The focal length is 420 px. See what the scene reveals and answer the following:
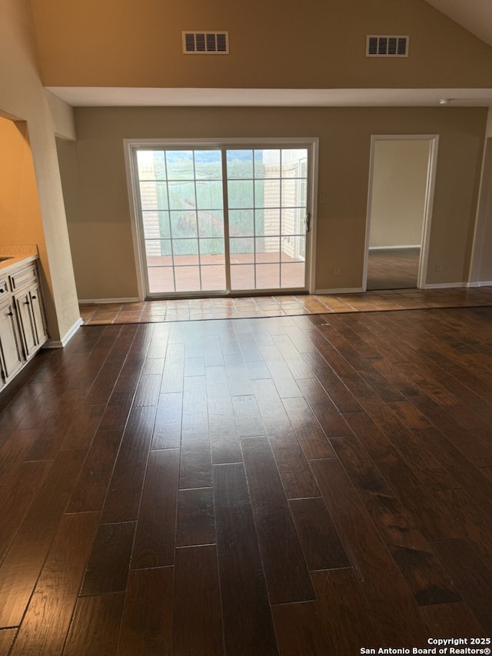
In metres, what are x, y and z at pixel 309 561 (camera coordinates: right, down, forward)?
(0.26, 0.97, 1.74)

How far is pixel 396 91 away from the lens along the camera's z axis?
4637 mm

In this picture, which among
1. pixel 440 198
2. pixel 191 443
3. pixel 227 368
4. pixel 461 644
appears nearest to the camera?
pixel 461 644

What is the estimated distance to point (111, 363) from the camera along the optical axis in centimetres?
383

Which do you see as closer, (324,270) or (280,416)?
(280,416)

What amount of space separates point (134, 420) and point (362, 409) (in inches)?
62.1

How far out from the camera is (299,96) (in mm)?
4793

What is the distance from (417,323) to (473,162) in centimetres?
287

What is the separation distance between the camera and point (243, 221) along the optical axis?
5875 mm

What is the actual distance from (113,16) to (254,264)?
325 cm

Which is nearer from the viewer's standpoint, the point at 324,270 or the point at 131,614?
the point at 131,614

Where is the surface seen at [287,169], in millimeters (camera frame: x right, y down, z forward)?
(568, -2187, 5785)

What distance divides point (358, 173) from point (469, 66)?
1.71 metres

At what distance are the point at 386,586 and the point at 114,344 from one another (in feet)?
11.1

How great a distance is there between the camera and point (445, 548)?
1.77 meters

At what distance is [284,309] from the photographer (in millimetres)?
5461

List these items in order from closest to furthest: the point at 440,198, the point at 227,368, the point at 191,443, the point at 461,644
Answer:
the point at 461,644 < the point at 191,443 < the point at 227,368 < the point at 440,198

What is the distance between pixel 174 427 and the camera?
275 cm

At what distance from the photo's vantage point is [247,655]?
138 cm

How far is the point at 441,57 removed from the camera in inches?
174

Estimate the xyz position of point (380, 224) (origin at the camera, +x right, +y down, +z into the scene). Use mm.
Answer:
(3319, -2553, 10305)

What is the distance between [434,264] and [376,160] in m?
4.60
